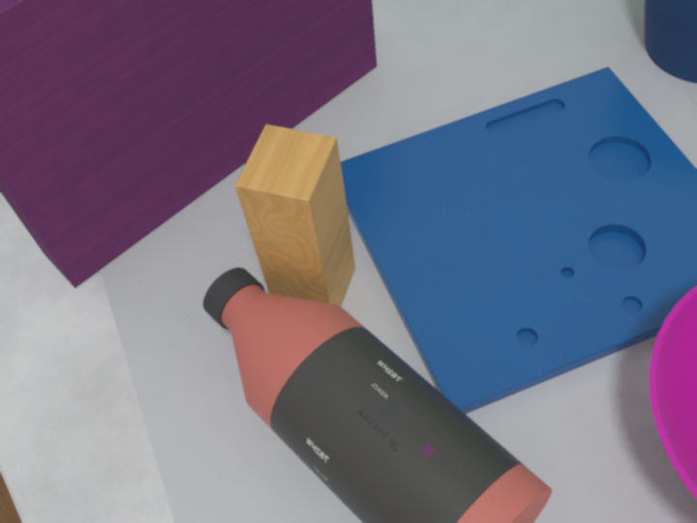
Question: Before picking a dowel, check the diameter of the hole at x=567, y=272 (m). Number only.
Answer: 0.007

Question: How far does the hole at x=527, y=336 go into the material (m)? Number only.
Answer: 0.005

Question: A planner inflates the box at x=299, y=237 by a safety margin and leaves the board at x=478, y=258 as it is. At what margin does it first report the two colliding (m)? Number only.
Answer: 0.011

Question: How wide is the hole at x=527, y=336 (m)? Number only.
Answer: 0.011

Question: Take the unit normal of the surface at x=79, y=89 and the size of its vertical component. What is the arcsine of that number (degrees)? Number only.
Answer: 0

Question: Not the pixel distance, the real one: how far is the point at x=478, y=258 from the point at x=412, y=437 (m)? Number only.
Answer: 0.143

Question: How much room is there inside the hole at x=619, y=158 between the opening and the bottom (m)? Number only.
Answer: 0.006

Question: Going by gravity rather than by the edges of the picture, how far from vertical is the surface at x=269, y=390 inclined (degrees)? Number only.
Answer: 40

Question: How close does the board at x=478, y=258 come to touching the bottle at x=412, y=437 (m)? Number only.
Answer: 0.013

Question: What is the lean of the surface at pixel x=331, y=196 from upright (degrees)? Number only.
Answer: 0

